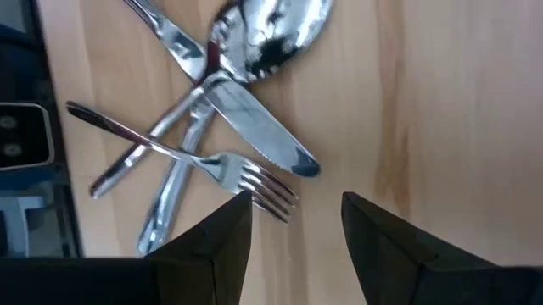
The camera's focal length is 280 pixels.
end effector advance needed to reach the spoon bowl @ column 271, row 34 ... 1.4 inches
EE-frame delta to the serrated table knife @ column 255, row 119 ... left 0.7 inches / up 1.0 inches / forward 1.3 inches
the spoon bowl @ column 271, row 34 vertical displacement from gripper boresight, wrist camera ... up 2.5 inches
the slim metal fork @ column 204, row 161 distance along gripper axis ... 1.8 inches
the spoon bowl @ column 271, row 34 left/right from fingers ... left 0.4 inches
